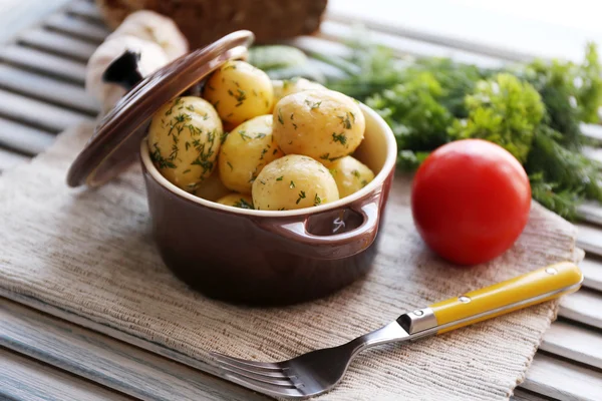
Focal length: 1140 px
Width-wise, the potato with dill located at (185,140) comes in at 3.6 cm.
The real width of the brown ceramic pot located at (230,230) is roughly 12.9 cm.
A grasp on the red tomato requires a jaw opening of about 6.3 cm.
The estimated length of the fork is 17.7 cm.
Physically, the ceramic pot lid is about 11.9 cm in length.
